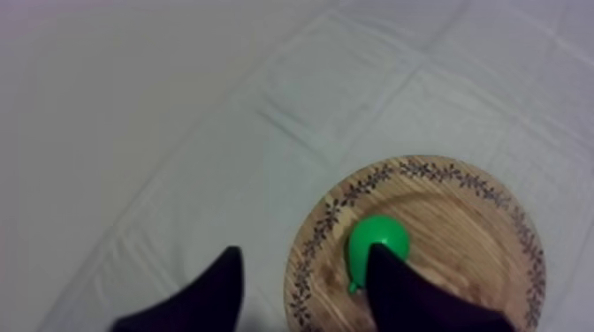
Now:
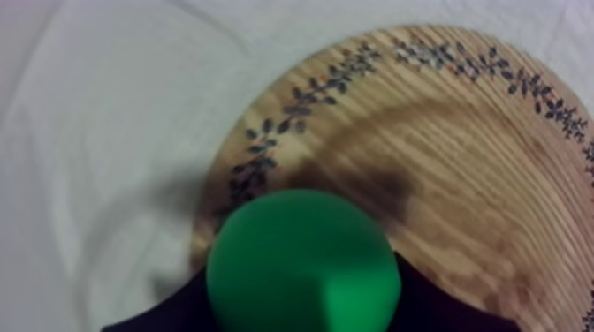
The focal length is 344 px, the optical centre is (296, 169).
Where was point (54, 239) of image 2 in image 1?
[178, 259]
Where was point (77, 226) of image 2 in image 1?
[202, 251]
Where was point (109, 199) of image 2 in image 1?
[232, 234]
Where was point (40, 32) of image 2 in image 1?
[191, 126]
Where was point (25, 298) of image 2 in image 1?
[133, 302]
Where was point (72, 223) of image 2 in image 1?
[198, 249]
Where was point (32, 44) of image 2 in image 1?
[185, 132]
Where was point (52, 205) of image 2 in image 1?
[184, 236]
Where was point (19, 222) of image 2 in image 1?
[149, 246]
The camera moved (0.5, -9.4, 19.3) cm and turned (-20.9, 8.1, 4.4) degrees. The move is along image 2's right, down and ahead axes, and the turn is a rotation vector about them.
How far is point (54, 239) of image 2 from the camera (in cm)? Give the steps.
Same point in image 1: (178, 259)
Lens distortion: too large to triangulate
Estimated depth ≈ 27.7 cm
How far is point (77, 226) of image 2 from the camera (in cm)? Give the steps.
Same point in image 1: (202, 251)
Lens distortion: too large to triangulate
Estimated depth ≈ 27.0 cm
